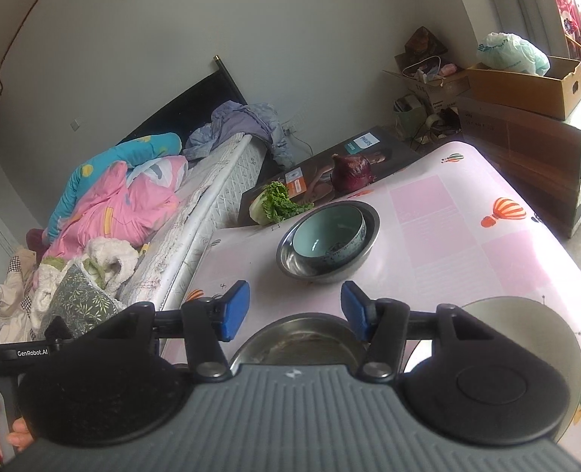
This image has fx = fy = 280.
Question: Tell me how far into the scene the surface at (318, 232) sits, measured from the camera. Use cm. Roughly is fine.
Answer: 46 cm.

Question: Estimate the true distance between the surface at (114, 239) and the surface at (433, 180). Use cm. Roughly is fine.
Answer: 89 cm.

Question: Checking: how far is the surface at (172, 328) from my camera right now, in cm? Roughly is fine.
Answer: 8 cm.

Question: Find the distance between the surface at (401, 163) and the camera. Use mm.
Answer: 651 mm.

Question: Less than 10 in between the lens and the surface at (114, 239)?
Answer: No.

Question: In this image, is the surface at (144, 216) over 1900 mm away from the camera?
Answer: No.

